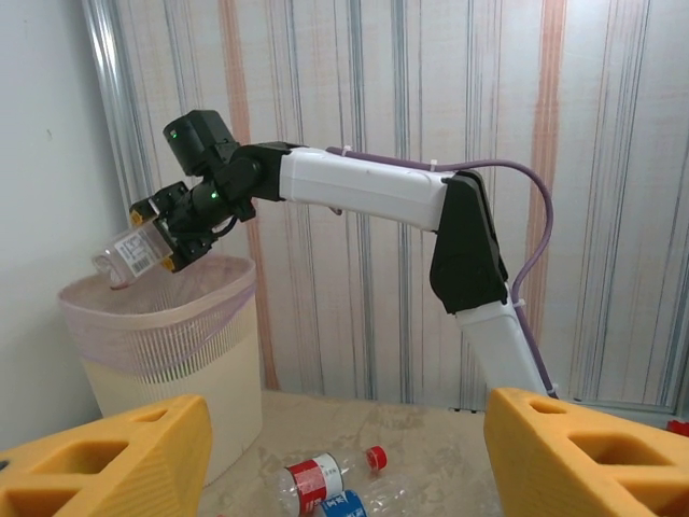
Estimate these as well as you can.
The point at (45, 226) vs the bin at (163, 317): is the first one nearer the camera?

no

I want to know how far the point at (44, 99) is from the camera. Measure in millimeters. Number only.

743

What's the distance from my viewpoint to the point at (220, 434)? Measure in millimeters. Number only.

622

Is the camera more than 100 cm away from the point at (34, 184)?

no

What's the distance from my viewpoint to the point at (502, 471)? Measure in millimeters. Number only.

85

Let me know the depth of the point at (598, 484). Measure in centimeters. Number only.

5.6

